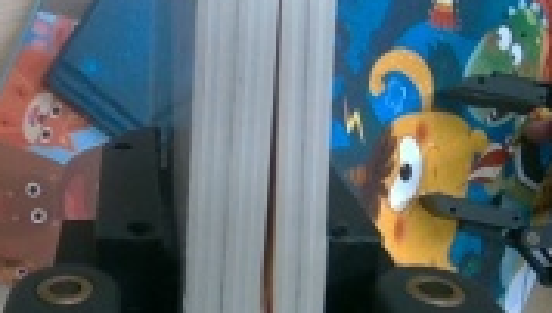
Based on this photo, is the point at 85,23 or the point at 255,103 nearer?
the point at 255,103

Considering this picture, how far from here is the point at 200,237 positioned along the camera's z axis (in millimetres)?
71

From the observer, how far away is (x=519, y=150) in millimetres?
392

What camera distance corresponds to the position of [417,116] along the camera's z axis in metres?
0.34

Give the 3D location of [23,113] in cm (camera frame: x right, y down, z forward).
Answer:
(-9.0, -1.6, 22.9)

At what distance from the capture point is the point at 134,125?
0.25 meters

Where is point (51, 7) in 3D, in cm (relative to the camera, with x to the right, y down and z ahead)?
(-8.1, -5.4, 23.5)

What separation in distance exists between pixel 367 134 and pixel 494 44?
0.10 metres

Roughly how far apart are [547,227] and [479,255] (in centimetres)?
5.4

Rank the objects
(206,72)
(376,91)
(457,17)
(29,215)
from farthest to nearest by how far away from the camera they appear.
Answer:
(457,17)
(376,91)
(29,215)
(206,72)

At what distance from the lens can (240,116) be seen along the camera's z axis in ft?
0.23

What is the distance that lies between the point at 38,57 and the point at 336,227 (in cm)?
17.9

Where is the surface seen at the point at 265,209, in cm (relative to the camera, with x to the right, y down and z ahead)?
(-0.1, 0.6, 7.4)

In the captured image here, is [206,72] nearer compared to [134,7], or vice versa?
[206,72]

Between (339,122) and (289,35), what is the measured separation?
0.24m

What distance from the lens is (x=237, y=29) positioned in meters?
0.07

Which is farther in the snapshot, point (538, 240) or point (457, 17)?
point (457, 17)

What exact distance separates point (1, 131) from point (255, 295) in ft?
0.59

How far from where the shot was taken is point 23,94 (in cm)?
22.9

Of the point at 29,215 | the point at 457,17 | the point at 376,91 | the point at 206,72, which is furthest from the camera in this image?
the point at 457,17

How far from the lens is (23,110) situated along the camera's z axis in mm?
229

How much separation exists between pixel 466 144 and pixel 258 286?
309mm

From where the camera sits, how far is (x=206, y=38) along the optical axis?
0.07 meters
